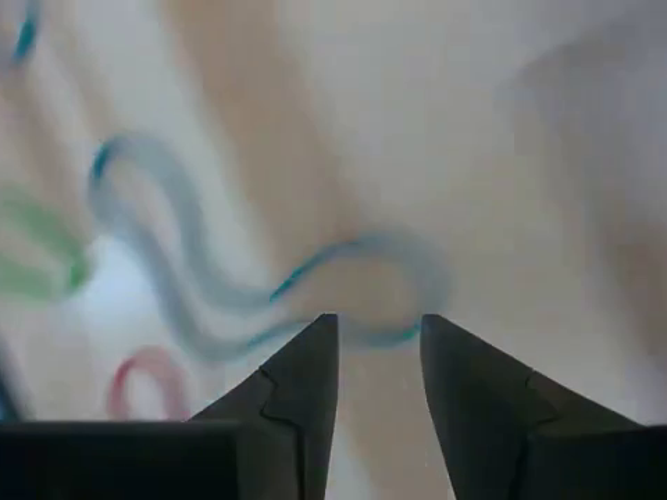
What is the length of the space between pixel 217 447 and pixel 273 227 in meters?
0.119

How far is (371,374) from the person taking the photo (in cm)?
15.0

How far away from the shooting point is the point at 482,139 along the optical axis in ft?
0.416

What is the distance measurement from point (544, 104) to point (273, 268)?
9.6 cm

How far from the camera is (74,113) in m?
0.169

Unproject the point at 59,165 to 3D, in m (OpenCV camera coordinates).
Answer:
(-0.107, -0.033, 0.176)

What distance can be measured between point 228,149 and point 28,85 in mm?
90

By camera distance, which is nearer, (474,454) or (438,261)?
(474,454)

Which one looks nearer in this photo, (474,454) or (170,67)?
(474,454)

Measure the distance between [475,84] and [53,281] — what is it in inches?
6.99

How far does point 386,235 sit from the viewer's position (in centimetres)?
14.0

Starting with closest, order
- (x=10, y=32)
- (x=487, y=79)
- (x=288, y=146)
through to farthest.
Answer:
(x=487, y=79), (x=288, y=146), (x=10, y=32)

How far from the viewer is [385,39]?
5.13 inches

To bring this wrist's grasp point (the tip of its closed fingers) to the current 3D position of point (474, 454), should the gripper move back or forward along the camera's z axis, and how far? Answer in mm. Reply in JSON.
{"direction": "back", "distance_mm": 34}

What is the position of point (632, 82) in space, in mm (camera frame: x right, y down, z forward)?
(76, -43, 113)

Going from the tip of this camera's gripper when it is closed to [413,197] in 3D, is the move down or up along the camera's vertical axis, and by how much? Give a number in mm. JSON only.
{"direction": "up", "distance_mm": 35}

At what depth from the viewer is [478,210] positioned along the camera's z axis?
0.428 ft

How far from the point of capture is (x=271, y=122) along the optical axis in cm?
14.5

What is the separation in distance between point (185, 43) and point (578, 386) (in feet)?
0.537

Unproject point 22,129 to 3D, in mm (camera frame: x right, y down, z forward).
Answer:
(-123, -47, 178)

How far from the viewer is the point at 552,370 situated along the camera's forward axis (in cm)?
13.2

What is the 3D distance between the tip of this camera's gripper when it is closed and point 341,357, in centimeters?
4.7

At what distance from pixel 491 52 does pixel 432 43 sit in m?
0.016

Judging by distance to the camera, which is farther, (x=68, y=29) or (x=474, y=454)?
(x=68, y=29)

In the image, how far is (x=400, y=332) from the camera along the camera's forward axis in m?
0.144

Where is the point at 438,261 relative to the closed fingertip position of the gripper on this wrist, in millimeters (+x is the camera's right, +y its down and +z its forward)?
(20, -16, 28)

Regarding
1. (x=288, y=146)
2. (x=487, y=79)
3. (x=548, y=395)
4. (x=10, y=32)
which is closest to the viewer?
(x=548, y=395)
